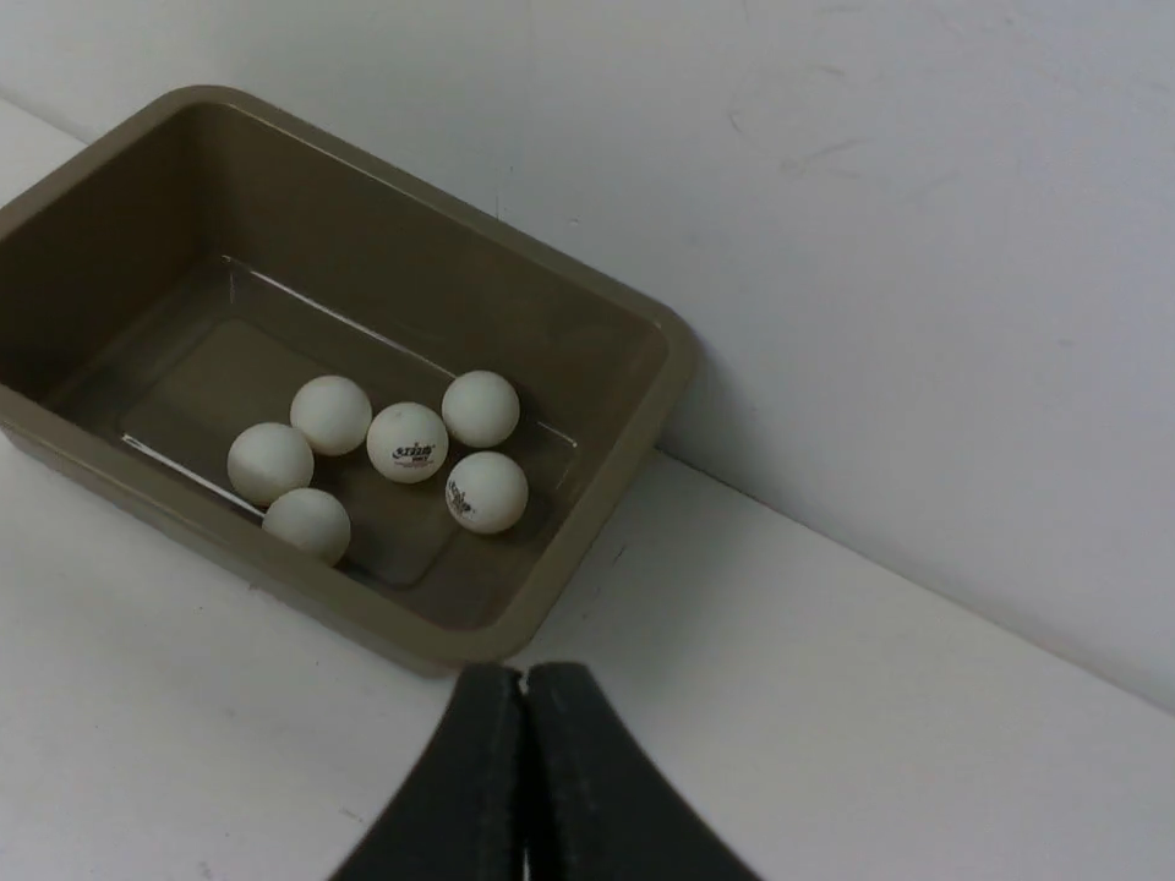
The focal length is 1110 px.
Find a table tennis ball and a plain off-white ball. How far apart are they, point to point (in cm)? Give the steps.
Table tennis ball: at (484, 491), depth ≈ 51.7 cm
Plain off-white ball: at (272, 454), depth ≈ 50.5 cm
Difference in the image plane ≈ 9.8 cm
Depth difference = 51.7 - 50.5 = 1.2 cm
Total distance = sqrt(difference in the image plane^2 + depth difference^2) = sqrt(9.8^2 + 1.2^2) = 9.9 cm
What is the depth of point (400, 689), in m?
0.490
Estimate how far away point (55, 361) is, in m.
0.545
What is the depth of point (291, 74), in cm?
55.3
